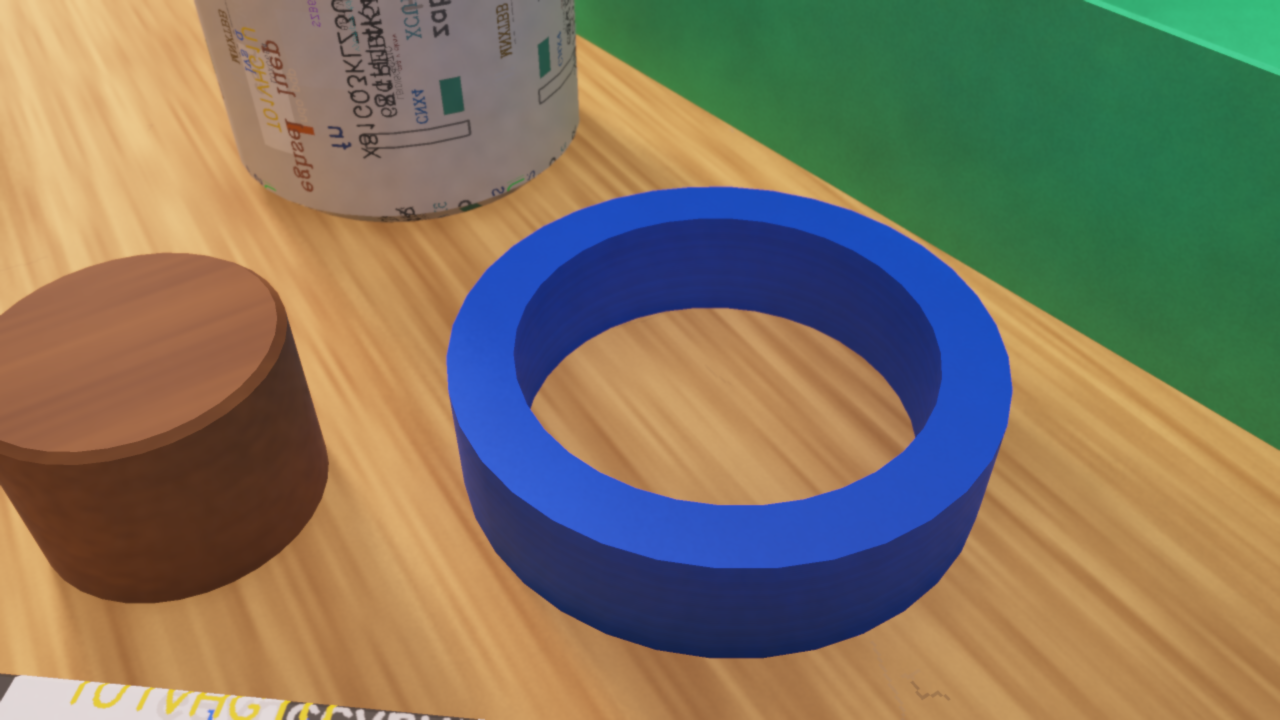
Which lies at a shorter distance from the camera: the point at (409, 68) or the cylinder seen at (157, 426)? It's the cylinder seen at (157, 426).
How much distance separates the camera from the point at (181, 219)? Looks like 26.0 centimeters.
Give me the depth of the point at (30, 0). I'd say 35.2 centimeters.
